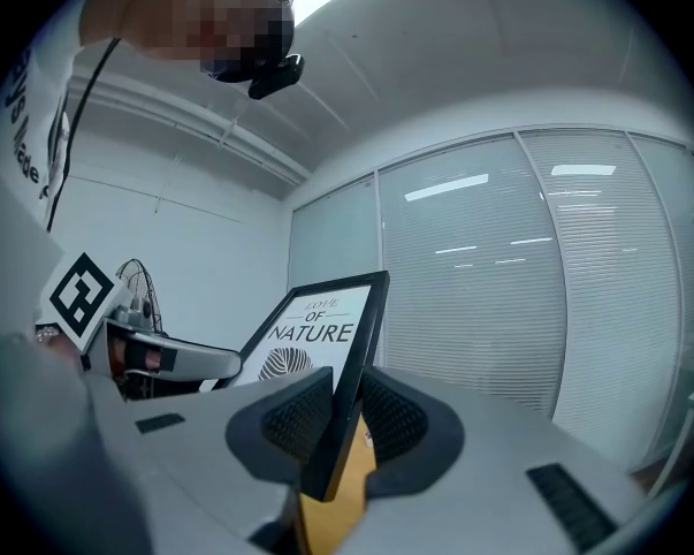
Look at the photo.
What's the depth to the spot at 379,211? In centimeters, please.
=> Around 126.9 cm.
the spot at 389,245 or the spot at 500,327 nearer to camera
=> The spot at 500,327.
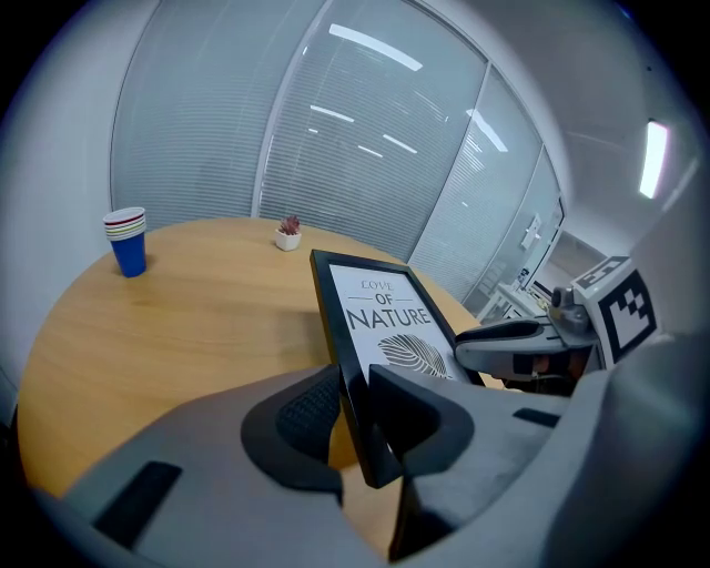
What's the depth to the spot at 273,196? In centimeters, please.
=> Around 79.2 cm.
the spot at 503,230 or the spot at 443,205 nearer to camera
=> The spot at 443,205.
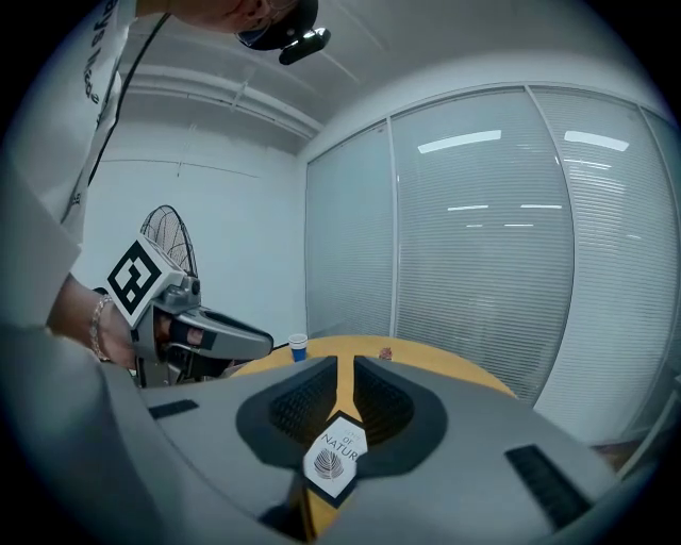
What's the depth to the spot at 432,227? In centimeters, please.
=> Around 91.5 cm.
the spot at 384,252 or the spot at 264,247 nearer to camera
=> The spot at 384,252.
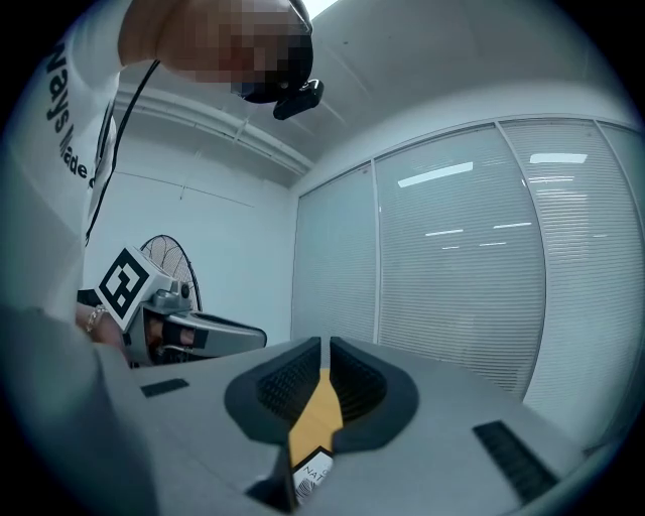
What's the depth to the spot at 268,174? In centimeters, please.
=> Around 195.0 cm.
the spot at 276,202 or the spot at 217,231 nearer to camera
=> The spot at 217,231.
